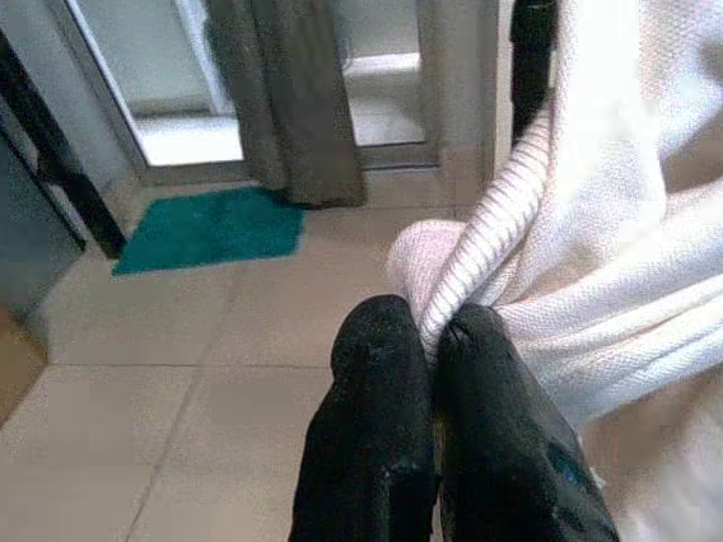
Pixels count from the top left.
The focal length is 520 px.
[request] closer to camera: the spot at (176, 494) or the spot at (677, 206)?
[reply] the spot at (677, 206)
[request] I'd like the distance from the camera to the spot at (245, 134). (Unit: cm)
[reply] 120.1 cm
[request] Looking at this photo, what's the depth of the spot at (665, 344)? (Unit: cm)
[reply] 8.8 cm
